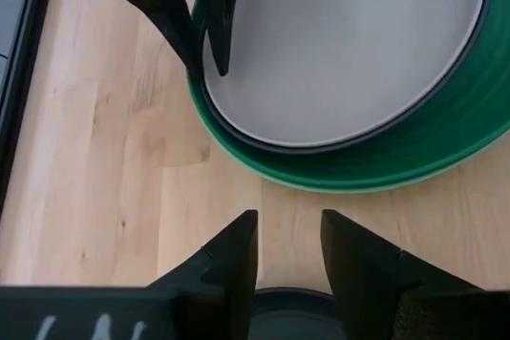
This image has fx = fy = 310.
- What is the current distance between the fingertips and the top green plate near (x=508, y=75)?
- 16.1 centimeters.
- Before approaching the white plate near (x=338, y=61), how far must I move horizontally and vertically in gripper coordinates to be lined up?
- 4.3 centimeters right / 5.6 centimeters up.
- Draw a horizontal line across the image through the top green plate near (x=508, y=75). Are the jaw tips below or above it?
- Below.
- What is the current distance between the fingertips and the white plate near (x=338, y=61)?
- 14.9 centimeters.
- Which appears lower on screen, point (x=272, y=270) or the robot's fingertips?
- Point (x=272, y=270).
